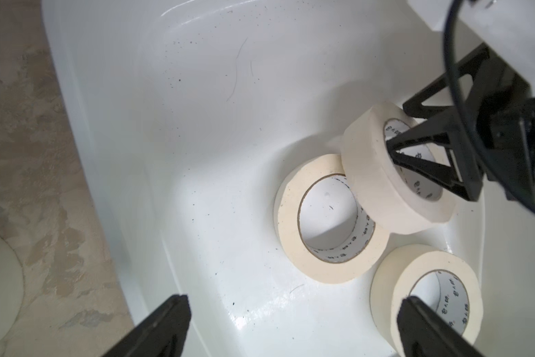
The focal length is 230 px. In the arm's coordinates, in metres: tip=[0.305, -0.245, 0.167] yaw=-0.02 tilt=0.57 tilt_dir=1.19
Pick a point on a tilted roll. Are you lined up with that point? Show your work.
Tilted roll: pixel (372, 177)
Where the gripper would land: (267, 239)
Error right in the image ≈ 0.081 m
Error up in the image ≈ 0.057 m
Image right, in the arm's axes = (cos(yaw), sin(yaw)) = (cos(-0.02), sin(-0.02)) = (1.000, -0.020)
Image up, in the arm's axes = (-sin(yaw), cos(yaw)) = (0.020, 1.000)
Move = error right × image right + error up × image up = 0.081 × (1.000, -0.020) + 0.057 × (0.020, 1.000) = (0.082, 0.055) m
Goal = tip + move = (0.305, -0.245) + (0.082, 0.055) = (0.387, -0.190) m
Distance to move = √(0.082² + 0.055²) = 0.099 m
Lined up (within 0.02 m)? 0.099 ≥ 0.02, so no
